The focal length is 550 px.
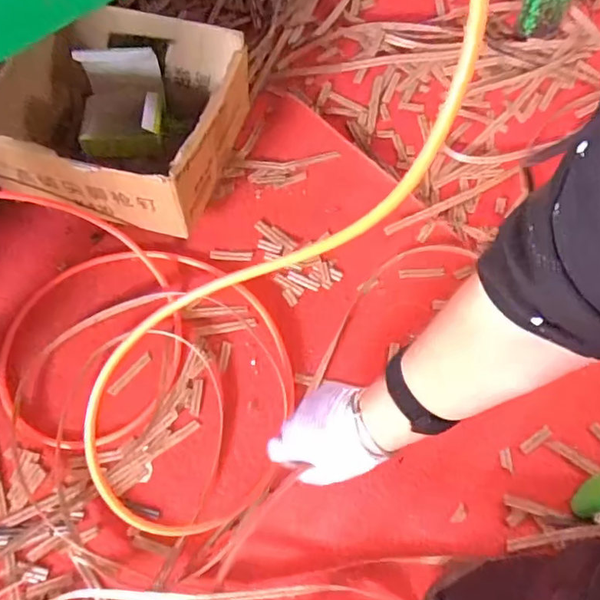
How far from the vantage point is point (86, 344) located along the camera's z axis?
67.9 cm

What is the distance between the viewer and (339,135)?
0.758 meters

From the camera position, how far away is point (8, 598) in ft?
1.910

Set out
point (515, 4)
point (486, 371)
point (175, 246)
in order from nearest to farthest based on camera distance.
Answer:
point (486, 371)
point (175, 246)
point (515, 4)

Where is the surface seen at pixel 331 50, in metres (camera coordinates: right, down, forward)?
(0.046, -0.369, 0.815)

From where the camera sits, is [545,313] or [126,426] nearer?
[545,313]

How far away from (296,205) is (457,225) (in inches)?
8.31

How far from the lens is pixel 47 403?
2.159 ft

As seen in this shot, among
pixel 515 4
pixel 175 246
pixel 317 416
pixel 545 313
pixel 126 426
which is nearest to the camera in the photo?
pixel 545 313

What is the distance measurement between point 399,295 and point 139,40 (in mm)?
461

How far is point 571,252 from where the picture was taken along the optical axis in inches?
9.84

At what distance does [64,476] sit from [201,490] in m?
0.156

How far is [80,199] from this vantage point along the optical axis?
679 mm

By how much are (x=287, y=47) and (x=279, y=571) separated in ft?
2.320

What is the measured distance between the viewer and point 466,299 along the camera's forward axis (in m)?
0.362

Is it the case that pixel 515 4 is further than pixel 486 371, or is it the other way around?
pixel 515 4

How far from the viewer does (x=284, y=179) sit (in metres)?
0.749

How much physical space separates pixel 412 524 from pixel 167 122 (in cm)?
59.0

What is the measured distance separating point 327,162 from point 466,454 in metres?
0.416

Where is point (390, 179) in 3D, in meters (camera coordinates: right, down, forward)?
(0.117, -0.155, 0.706)

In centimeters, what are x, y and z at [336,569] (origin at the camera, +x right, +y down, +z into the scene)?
(3.9, 28.8, 58.2)

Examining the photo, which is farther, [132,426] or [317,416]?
[132,426]

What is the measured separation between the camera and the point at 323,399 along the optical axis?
51.4cm
